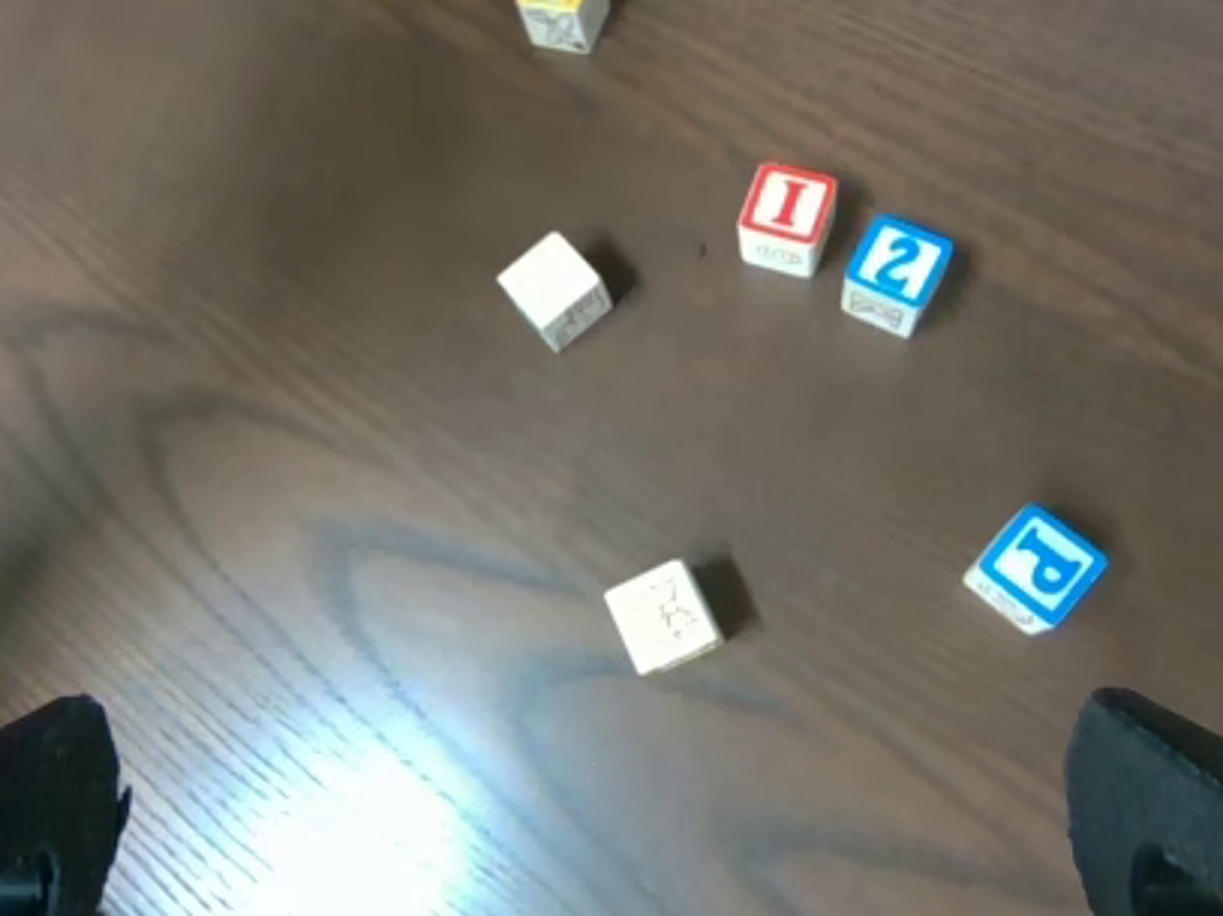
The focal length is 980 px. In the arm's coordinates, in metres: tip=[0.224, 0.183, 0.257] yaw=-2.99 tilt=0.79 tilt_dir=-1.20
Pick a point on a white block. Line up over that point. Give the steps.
White block: pixel (662, 617)
Going straight down, the gripper lands at: (741, 759)
Offset right in the picture ≈ -0.022 m
Offset up in the picture ≈ 0.046 m
Picture right, in the arm's axes = (cos(yaw), sin(yaw)) = (cos(-2.99), sin(-2.99)) = (-0.989, -0.151)
Picture up, in the arm's axes = (-sin(yaw), cos(yaw)) = (0.151, -0.989)
Move = offset right · picture right + offset up · picture up = -0.022 · (-0.989, -0.151) + 0.046 · (0.151, -0.989) = (0.029, -0.042) m
New position = tip + move = (0.224, 0.183) + (0.029, -0.042) = (0.253, 0.141) m
Distance to move = √(0.029² + (-0.042)²) = 0.051 m
Lined up already (within 0.02 m)? 0.051 ≥ 0.02, so no
